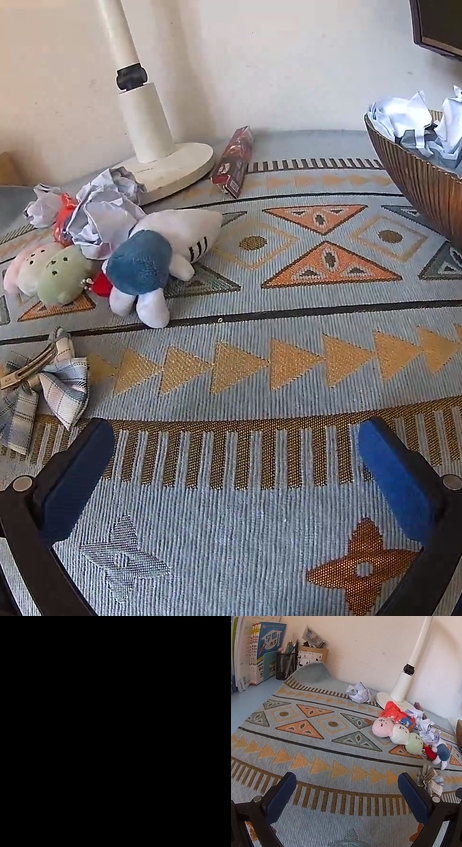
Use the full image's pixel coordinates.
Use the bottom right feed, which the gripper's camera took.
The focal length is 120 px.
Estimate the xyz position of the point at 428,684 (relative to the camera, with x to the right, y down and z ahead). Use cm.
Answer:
(32.8, -19.5, 38.2)

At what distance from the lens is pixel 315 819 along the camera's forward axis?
0.100 m

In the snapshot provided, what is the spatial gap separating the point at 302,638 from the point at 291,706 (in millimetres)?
276

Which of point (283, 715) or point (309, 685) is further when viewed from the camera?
point (309, 685)

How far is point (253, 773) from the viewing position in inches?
4.48

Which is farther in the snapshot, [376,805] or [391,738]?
[391,738]

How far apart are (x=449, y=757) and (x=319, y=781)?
0.337 metres

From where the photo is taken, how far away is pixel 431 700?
0.423 m

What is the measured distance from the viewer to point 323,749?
0.576ft

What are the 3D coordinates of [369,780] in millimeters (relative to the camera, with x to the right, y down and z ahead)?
(31, 65, 152)

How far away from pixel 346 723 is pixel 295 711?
10.7 cm

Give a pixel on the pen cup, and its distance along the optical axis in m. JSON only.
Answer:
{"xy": [286, 665], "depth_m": 0.328}

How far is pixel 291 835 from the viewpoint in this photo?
3.05 inches

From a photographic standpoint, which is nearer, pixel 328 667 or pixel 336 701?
pixel 336 701

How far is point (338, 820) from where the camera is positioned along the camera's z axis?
4.10 inches

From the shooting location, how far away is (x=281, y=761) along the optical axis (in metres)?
0.141

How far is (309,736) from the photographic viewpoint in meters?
0.187

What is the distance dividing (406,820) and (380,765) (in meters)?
0.094
